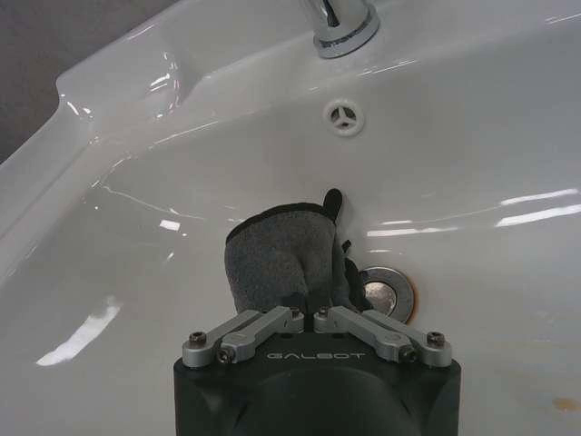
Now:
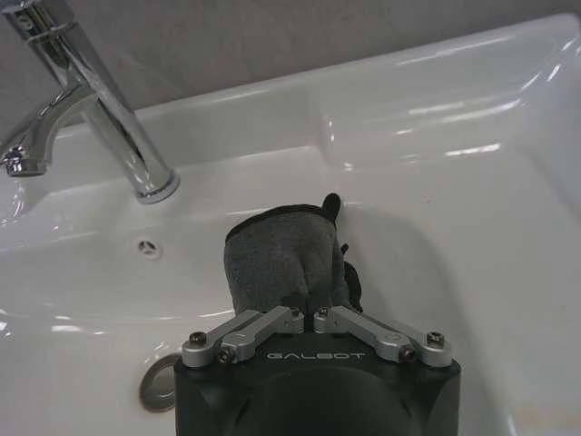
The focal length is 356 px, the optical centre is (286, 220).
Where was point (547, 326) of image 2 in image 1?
out of view
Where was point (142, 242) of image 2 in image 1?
[335, 110]
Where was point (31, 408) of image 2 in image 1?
[214, 314]
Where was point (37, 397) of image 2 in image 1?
[218, 304]
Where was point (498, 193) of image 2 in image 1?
out of view
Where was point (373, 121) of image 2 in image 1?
out of view
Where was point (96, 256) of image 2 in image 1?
[270, 139]
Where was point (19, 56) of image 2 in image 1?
out of view
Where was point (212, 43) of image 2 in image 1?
out of view
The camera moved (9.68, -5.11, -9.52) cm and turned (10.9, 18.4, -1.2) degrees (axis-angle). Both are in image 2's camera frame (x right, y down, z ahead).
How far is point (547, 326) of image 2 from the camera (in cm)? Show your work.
Match in image 1: out of view, so can't triangulate
Depth ≈ 18.0 cm
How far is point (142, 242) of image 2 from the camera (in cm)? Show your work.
Match in image 1: (335, 110)
Lens distortion: small
With the camera's turn undone = (335, 110) rotated by (-10.9, -18.4, 1.2) degrees = (221, 181)
Parallax in x = 221 - 142 = 79 px
Pixels from centre = 221 - 286 = -65 px
Depth = (focal length * move right - pixels from centre * move ahead) / parallax = (356 * 9.68 - (-65) * (-9.52)) / 79 = (3446.08 - 618.8) / 79 = 2827.28 / 79 = 35.8 cm
